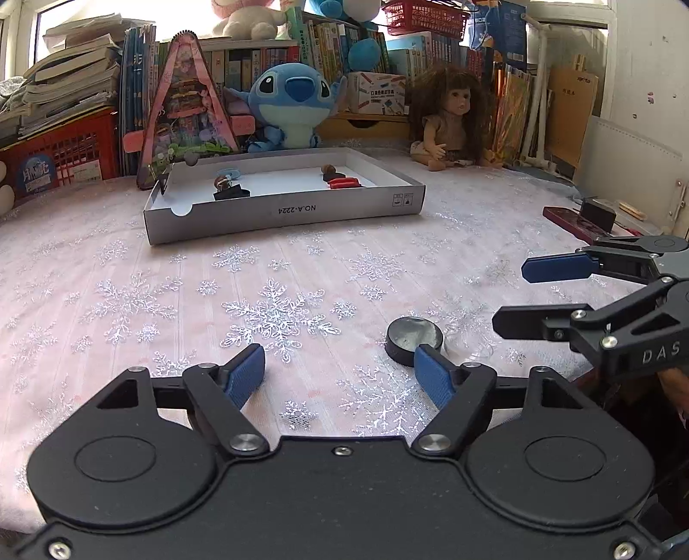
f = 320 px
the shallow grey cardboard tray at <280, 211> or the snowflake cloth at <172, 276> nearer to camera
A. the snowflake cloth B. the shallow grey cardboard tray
A
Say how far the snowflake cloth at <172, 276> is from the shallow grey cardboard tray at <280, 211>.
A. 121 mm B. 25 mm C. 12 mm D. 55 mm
A
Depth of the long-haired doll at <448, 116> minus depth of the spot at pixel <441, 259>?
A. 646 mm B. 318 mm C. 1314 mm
B
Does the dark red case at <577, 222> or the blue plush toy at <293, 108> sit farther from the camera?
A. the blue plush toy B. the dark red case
A
